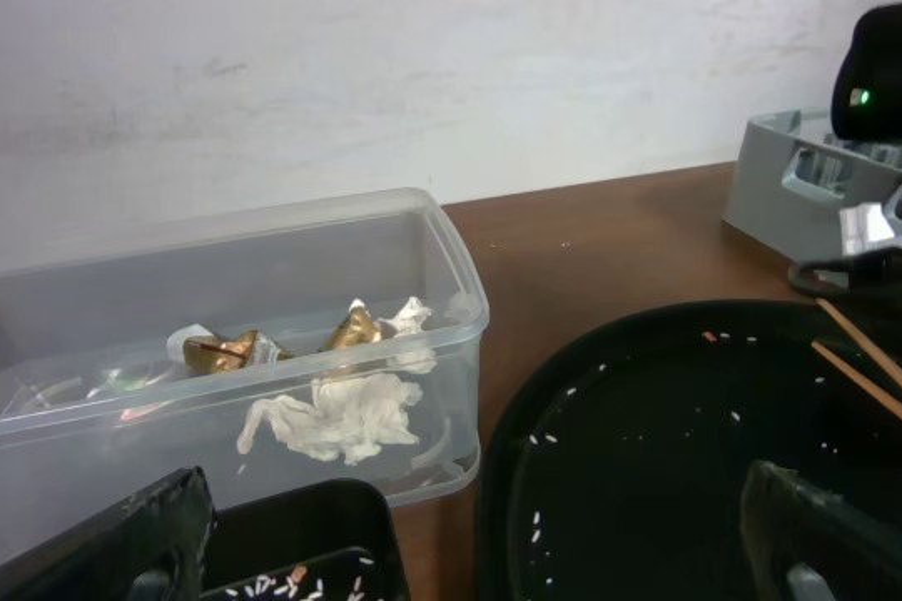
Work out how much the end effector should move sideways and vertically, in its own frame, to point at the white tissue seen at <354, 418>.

62 mm left, then 100 mm down.

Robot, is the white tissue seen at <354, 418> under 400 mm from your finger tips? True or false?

True.

